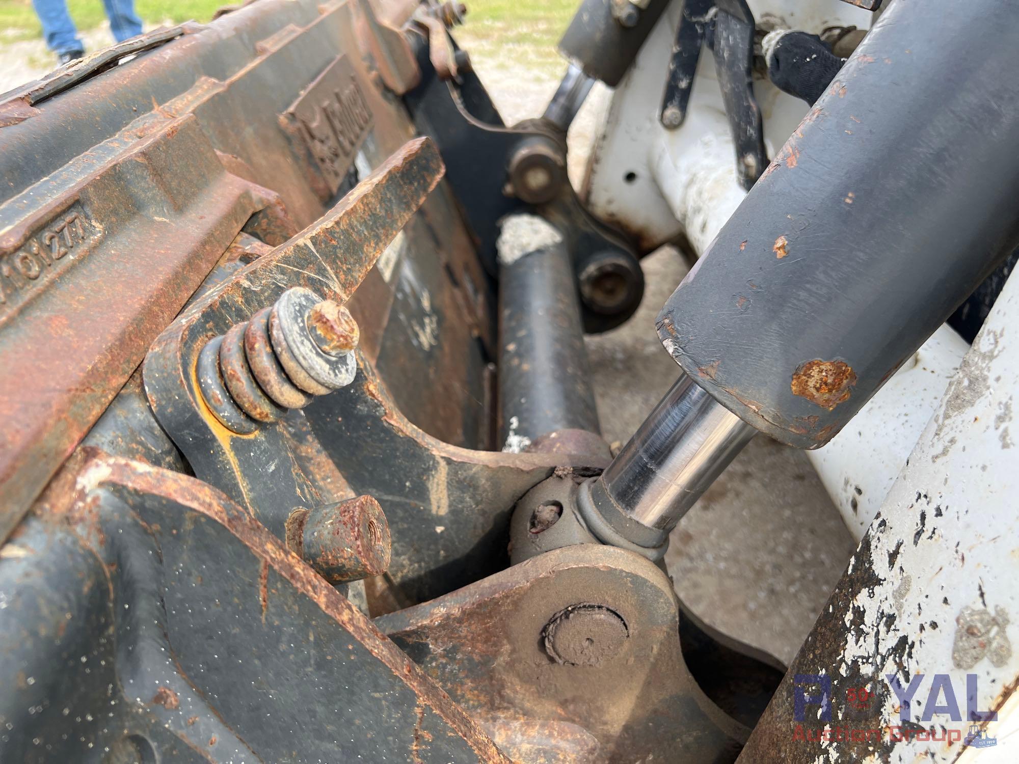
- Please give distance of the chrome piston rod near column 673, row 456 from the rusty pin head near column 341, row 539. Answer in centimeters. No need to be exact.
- 15 centimeters.
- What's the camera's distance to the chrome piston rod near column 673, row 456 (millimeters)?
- 409 millimeters.
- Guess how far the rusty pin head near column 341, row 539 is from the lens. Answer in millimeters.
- 336 millimeters.
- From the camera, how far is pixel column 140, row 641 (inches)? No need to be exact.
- 12 inches.
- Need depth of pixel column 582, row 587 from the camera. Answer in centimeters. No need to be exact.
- 40 centimeters.
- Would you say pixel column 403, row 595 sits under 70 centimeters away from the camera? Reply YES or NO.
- YES.
